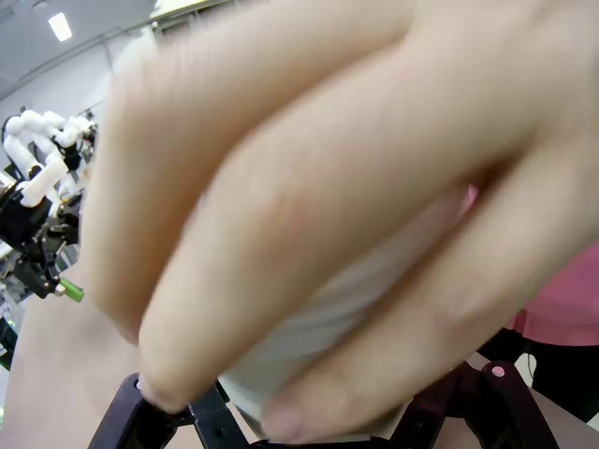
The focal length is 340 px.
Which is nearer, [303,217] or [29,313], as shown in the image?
[303,217]

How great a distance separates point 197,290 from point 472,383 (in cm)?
8.6

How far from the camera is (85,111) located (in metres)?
4.555

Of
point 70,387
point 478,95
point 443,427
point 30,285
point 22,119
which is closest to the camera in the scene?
point 478,95

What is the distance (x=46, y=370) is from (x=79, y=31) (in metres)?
5.131

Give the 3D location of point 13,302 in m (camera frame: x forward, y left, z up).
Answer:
(1.613, 1.858, -0.456)

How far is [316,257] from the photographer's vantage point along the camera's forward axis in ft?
0.162

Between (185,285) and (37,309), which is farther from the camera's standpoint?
(37,309)

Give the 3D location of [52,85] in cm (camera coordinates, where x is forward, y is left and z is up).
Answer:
(410.4, 399.5, 238.0)

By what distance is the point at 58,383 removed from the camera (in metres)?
0.382

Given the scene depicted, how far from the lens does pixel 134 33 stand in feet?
14.991

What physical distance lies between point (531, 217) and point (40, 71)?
6284 mm

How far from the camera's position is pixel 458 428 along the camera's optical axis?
0.711 ft

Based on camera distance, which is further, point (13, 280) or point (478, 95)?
point (13, 280)

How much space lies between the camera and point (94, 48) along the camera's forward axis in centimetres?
429.2

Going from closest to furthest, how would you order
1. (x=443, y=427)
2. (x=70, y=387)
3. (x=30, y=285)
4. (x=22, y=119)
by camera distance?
(x=443, y=427) → (x=30, y=285) → (x=70, y=387) → (x=22, y=119)

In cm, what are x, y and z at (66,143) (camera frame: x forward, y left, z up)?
(167.1, 140.4, 53.7)

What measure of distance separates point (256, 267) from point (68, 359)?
55.3 cm

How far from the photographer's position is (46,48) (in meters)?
3.359

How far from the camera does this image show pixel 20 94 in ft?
12.538

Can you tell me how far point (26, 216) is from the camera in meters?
0.329

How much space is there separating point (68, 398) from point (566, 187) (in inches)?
20.97

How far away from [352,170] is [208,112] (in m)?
0.024
